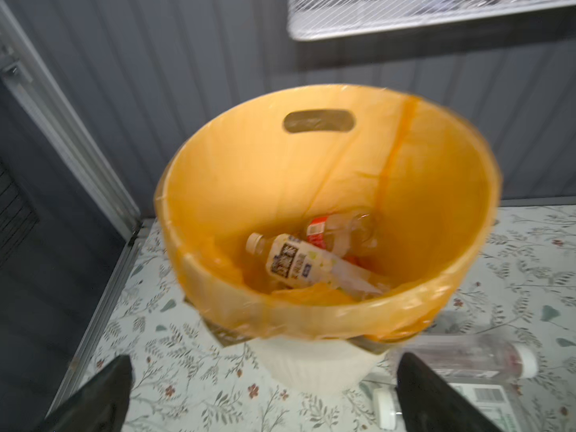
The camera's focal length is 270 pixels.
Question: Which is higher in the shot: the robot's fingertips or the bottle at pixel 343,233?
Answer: the bottle at pixel 343,233

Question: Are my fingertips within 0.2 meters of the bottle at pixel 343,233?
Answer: nope

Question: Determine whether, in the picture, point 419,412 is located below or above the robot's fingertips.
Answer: below

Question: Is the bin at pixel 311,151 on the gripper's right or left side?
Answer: right

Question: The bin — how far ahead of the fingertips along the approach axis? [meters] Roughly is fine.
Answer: 0.30 meters

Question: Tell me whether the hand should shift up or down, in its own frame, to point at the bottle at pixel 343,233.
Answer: down

